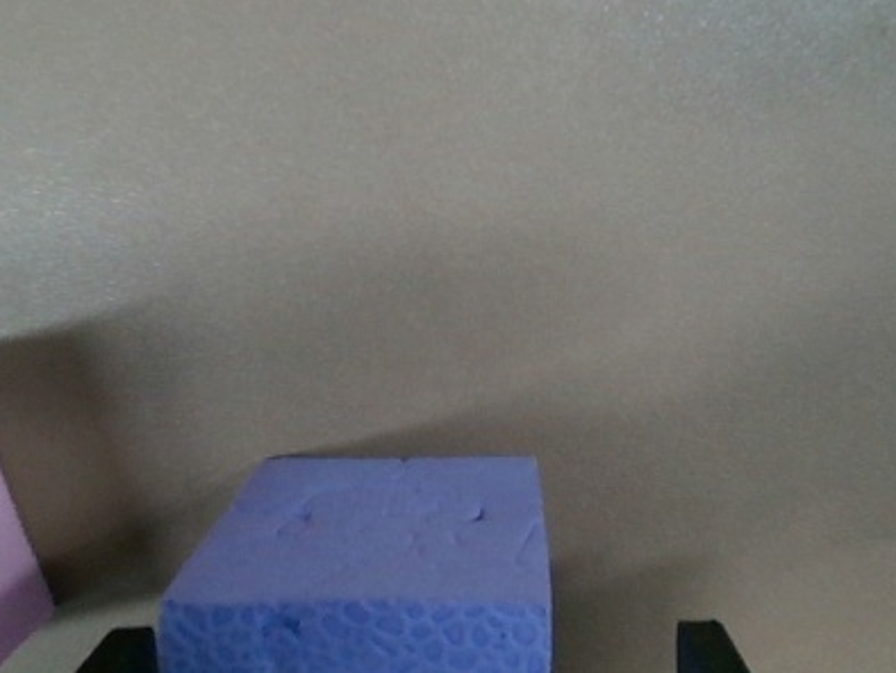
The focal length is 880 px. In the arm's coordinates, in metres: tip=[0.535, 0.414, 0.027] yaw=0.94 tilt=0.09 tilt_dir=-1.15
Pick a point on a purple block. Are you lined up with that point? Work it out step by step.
Purple block: pixel (362, 662)
Spot straight below the gripper: (420, 635)
Gap right in the image ≈ -0.005 m
Gap up in the image ≈ 0.016 m (measured in the arm's xy plane; from this camera angle, the point appears below the landing spot)
Image right, in the arm's axes = (cos(yaw), sin(yaw)) = (cos(0.94), sin(0.94)) = (0.590, 0.808)
Image up, in the arm's axes = (-sin(yaw), cos(yaw)) = (-0.808, 0.590)
Move = gap right × image right + gap up × image up = -0.005 × (0.590, 0.808) + 0.016 × (-0.808, 0.590) = (-0.016, 0.005) m
Target = tip + move = (0.535, 0.414) + (-0.016, 0.005) = (0.519, 0.419) m
Distance to move = √((-0.016)² + 0.005²) = 0.017 m
Lined up (within 0.02 m)? 0.017 < 0.02, so yes
